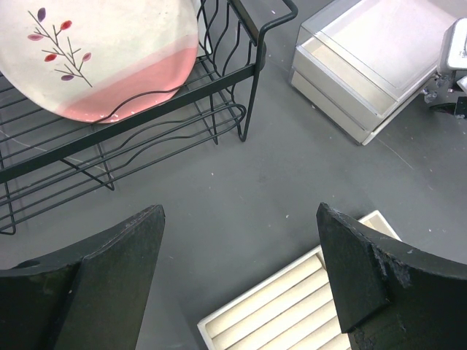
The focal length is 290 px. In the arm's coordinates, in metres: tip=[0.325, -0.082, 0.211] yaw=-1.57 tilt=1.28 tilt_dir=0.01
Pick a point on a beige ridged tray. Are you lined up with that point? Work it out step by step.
Beige ridged tray: at (287, 313)
Spot straight below the gripper: (245, 258)
Offset right in the picture ≈ 0.044 m
Offset up in the picture ≈ -0.056 m
Picture right, in the arm's axes = (cos(yaw), sin(yaw)) = (cos(-1.57), sin(-1.57)) = (0.001, -1.000)
Picture up, in the arm's axes = (-sin(yaw), cos(yaw)) = (1.000, 0.001)
Move = offset right × picture right + offset up × picture up = 0.044 × (0.001, -1.000) + (-0.056) × (1.000, 0.001) = (-0.056, -0.044) m
New position = tip + move = (0.325, -0.082) + (-0.056, -0.044) = (0.269, -0.126) m
Length of the move = √((-0.056)² + (-0.044)²) = 0.071 m
Lined up (within 0.02 m)? 0.071 ≥ 0.02, so no
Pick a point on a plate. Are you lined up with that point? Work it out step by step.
Plate: at (80, 57)
Spot straight below the gripper: (245, 258)
Offset right in the picture ≈ -0.178 m
Offset up in the picture ≈ 0.198 m
Picture right, in the arm's axes = (cos(yaw), sin(yaw)) = (cos(-1.57), sin(-1.57)) = (0.001, -1.000)
Picture up, in the arm's axes = (-sin(yaw), cos(yaw)) = (1.000, 0.001)
Move = offset right × picture right + offset up × picture up = -0.178 × (0.001, -1.000) + 0.198 × (1.000, 0.001) = (0.198, 0.178) m
New position = tip + move = (0.325, -0.082) + (0.198, 0.178) = (0.523, 0.096) m
Length of the move = √(0.198² + 0.178²) = 0.266 m
Lined up (within 0.02 m)? 0.266 ≥ 0.02, so no
